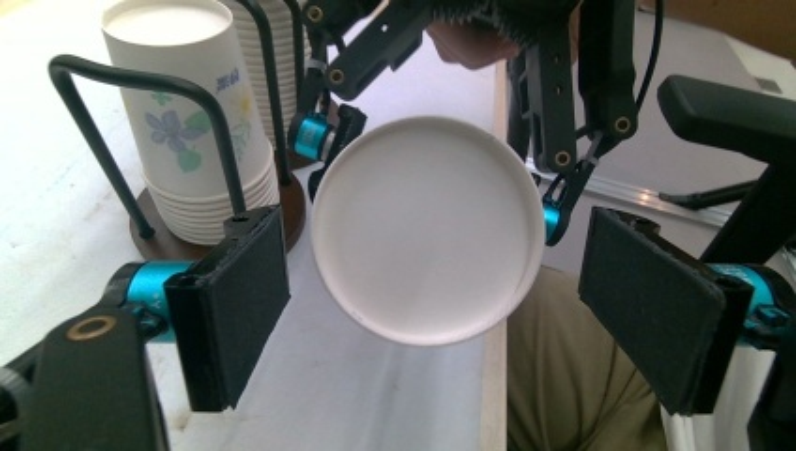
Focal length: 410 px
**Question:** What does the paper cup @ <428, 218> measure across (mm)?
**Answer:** 75

